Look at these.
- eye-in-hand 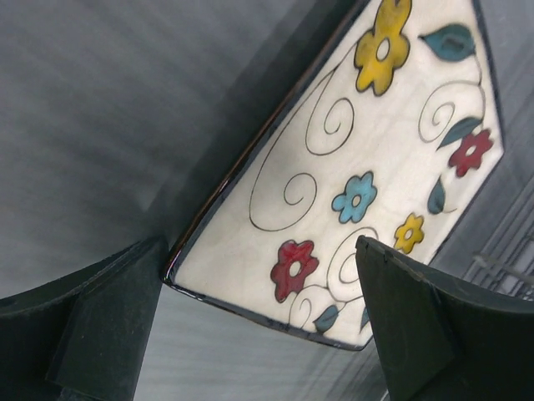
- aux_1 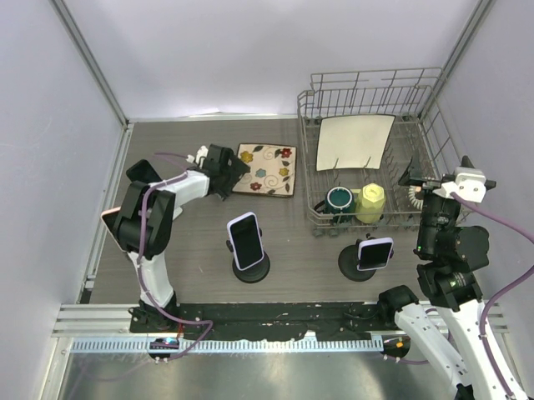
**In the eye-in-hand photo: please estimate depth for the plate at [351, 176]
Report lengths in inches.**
7.5 inches

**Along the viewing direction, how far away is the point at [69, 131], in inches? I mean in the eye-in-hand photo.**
4.5 inches

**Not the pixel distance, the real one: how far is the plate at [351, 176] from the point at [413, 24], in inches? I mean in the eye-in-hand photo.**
3.3 inches

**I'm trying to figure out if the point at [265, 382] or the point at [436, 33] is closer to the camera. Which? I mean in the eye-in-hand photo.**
The point at [436, 33]

